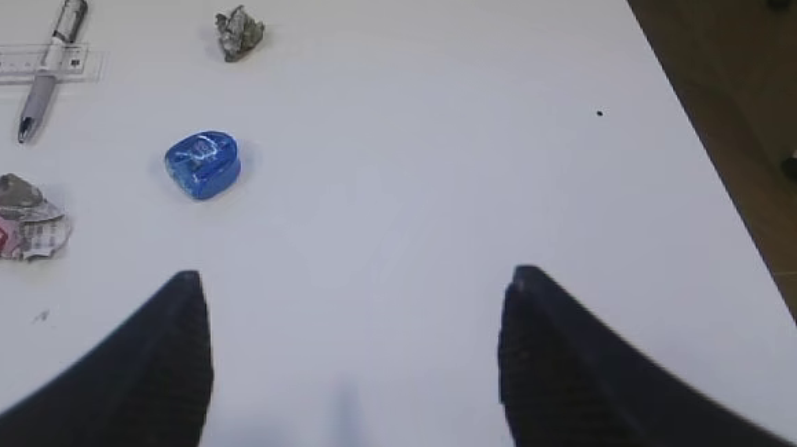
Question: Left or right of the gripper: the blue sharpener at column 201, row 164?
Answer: Left

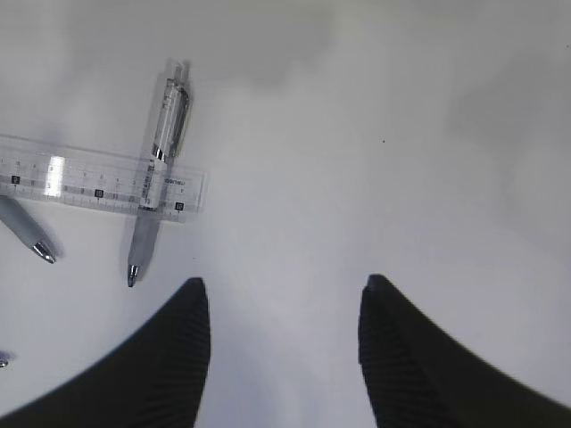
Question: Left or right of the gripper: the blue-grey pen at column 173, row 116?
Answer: Left

